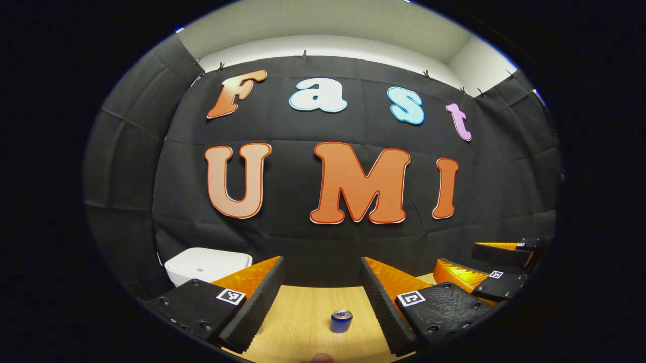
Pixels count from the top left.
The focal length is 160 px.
> Checking: how far is the point at x=369, y=138 from my camera right now?
a: 14.6 inches
b: 23.3 inches
b
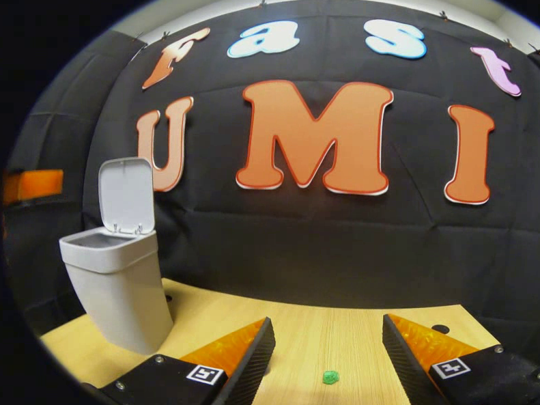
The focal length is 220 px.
> Checking: how far is the point at x=319, y=294 from my camera right now?
a: 32.9 inches
b: 23.1 inches
b
